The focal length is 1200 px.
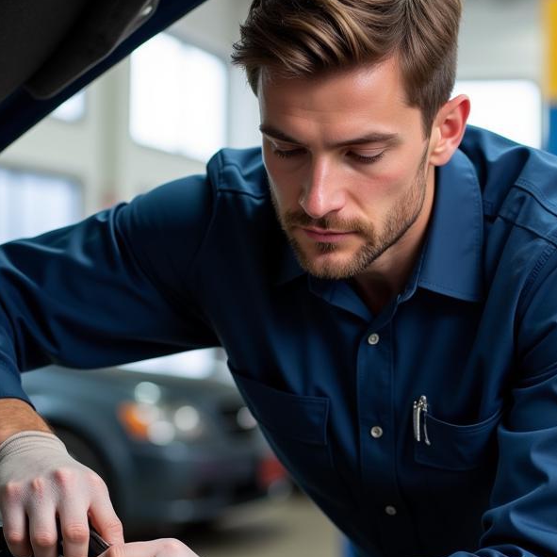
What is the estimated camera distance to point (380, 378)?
1491 mm

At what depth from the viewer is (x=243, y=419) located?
5.31 metres

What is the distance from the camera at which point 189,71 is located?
1178cm

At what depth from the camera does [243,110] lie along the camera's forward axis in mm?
13035

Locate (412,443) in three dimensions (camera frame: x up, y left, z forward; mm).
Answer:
(-203, -165, 1469)

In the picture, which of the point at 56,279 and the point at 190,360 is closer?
the point at 56,279

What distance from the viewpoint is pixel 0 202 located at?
29.9 feet

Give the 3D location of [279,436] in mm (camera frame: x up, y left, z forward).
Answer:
(-211, -1, 1592)

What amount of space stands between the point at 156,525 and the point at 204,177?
3637 millimetres

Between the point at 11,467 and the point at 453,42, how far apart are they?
716 millimetres

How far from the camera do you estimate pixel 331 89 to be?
52.0 inches

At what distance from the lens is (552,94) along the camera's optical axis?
876 cm

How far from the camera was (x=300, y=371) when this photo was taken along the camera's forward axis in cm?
155

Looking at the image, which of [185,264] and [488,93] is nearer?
[185,264]

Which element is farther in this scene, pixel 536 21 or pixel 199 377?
pixel 536 21

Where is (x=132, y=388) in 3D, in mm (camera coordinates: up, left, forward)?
(-451, 597, 4910)

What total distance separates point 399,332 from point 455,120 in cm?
27

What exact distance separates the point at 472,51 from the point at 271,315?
12.5 meters

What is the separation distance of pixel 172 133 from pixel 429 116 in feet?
33.4

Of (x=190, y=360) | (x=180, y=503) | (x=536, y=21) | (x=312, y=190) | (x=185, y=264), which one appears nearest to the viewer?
(x=312, y=190)

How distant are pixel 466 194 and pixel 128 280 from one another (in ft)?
1.58

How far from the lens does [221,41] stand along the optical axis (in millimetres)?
12403

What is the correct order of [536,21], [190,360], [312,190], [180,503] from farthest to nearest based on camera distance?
1. [536,21]
2. [190,360]
3. [180,503]
4. [312,190]
